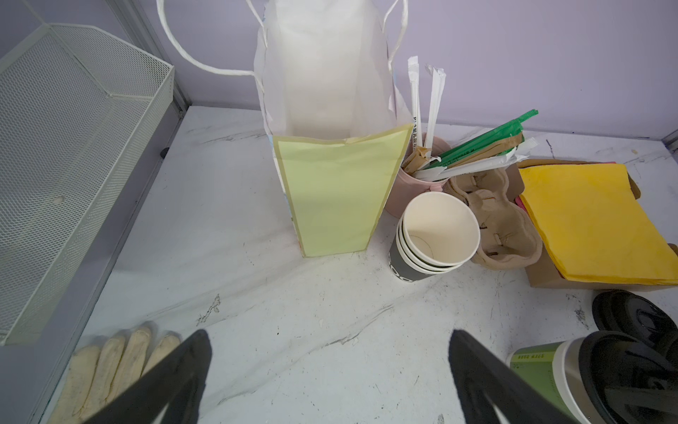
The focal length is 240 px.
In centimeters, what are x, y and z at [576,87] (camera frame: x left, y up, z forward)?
(-50.5, 23.4, 49.3)

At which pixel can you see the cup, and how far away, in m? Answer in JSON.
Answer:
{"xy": [537, 370], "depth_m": 0.282}

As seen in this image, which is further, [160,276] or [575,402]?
[160,276]

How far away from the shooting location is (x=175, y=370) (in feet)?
0.244

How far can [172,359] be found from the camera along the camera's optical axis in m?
0.076

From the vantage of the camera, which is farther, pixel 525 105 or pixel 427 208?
pixel 525 105

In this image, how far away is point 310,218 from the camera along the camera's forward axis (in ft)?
0.930

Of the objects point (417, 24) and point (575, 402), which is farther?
point (417, 24)

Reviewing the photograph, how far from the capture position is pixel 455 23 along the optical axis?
0.416 meters

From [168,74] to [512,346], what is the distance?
60.8 cm

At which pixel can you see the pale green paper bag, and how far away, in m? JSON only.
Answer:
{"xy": [330, 191], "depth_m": 0.239}

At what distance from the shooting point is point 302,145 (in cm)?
17.7

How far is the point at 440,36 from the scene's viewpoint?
17.11 inches

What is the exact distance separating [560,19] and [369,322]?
0.564 meters

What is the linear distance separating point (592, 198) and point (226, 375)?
2.126ft

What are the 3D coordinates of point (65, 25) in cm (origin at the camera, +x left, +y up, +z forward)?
(33.0, 21.2, 29.3)

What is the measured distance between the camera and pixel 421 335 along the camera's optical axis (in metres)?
0.358

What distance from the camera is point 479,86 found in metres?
0.507

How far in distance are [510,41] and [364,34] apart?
0.316 m
